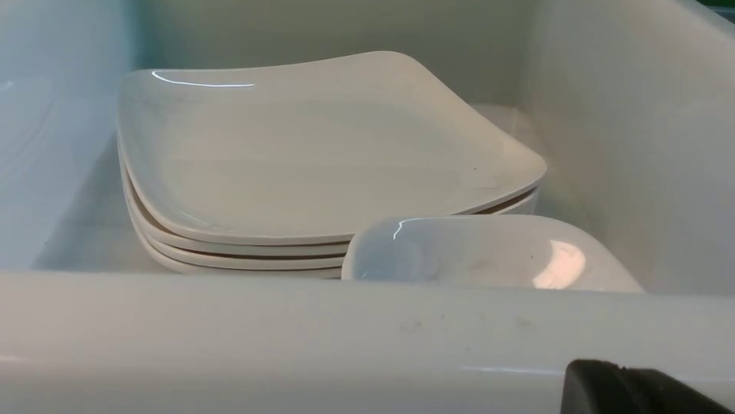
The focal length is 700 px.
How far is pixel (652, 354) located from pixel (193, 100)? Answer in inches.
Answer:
Just about 17 in.
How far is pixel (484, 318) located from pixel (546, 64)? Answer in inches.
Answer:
Just about 18 in.
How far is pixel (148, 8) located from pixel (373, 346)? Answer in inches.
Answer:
Just about 20 in.
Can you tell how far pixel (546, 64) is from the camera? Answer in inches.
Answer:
Estimated at 22 in.
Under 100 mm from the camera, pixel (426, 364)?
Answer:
No.
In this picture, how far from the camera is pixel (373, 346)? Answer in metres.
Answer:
Maybe 0.13 m.
